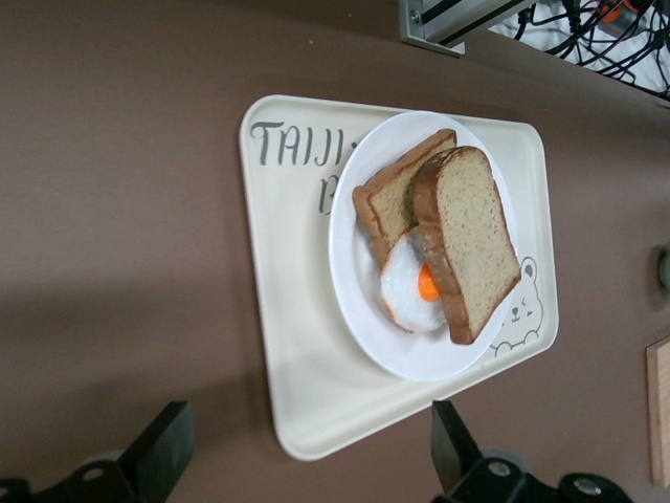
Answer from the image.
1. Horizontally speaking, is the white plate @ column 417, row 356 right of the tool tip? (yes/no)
yes
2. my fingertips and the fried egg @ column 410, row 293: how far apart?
about 0.174 m
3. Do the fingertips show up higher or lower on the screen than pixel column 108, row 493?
higher
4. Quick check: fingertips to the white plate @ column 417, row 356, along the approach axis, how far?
about 0.173 m
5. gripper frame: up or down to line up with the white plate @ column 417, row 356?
down
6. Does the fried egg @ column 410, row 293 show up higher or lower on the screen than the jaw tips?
higher
